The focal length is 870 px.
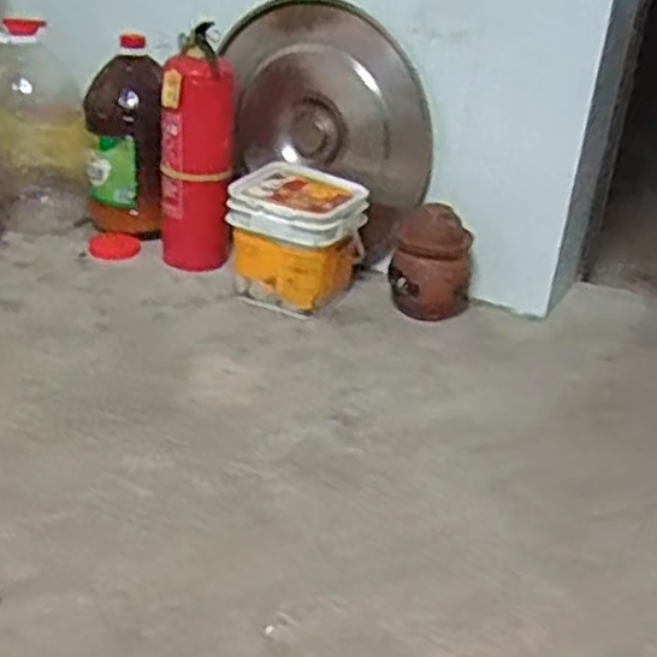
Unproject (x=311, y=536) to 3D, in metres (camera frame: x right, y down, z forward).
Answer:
(-0.021, 0.246, 1.037)

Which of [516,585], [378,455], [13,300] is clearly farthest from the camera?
[13,300]

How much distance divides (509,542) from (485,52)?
34.45 inches

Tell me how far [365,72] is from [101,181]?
0.56m

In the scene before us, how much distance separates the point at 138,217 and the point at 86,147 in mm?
181

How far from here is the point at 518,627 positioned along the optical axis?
93.9cm

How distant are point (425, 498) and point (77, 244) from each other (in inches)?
36.97

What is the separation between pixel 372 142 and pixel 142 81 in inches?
17.74

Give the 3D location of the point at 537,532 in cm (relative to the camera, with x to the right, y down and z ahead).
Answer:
(26.2, 25.5, 108.8)

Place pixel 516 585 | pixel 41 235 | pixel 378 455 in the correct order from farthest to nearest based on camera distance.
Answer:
pixel 41 235 → pixel 378 455 → pixel 516 585

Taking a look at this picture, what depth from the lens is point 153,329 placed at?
146.8 cm

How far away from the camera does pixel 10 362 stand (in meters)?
1.33

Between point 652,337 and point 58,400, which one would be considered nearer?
point 58,400

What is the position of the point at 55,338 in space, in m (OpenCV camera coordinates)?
(-0.435, 0.016, 1.407)

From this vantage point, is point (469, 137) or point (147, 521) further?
point (469, 137)

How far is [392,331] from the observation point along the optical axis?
1.51 m

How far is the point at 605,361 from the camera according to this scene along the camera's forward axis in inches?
59.18

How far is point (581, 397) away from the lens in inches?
54.67

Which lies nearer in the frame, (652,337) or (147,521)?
(147,521)

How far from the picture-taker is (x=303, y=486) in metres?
1.13

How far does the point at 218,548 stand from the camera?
3.301ft

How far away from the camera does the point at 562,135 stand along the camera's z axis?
1.62 meters

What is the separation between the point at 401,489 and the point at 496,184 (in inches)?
28.01
